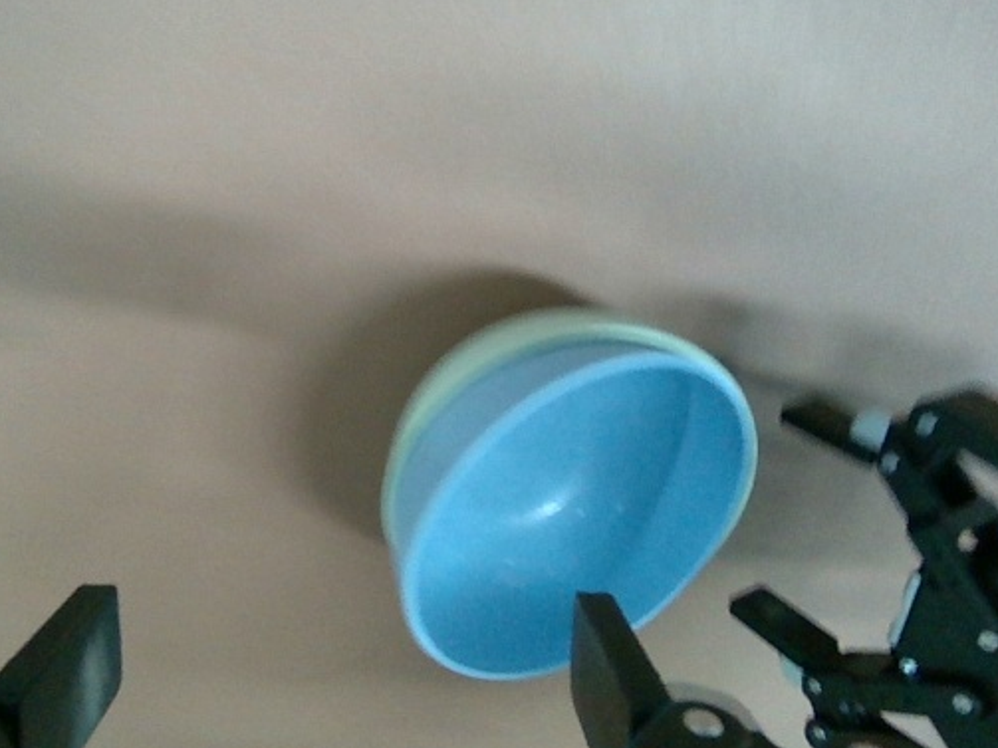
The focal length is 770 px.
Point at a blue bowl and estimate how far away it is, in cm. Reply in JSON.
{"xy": [578, 524], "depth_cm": 31.7}
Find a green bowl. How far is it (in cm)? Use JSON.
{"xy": [542, 328], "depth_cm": 25.5}
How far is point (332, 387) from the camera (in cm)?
30.5
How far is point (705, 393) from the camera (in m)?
0.28
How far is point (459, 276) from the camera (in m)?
0.29
